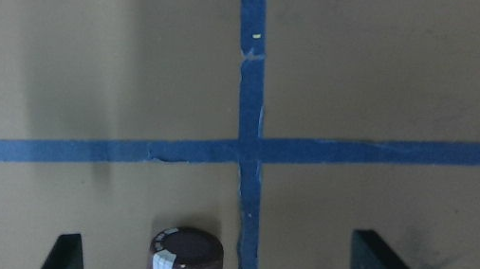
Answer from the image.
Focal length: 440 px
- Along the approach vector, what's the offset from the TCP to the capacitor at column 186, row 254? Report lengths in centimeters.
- 0.8 centimeters
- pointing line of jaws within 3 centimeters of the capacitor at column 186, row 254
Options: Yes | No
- Yes
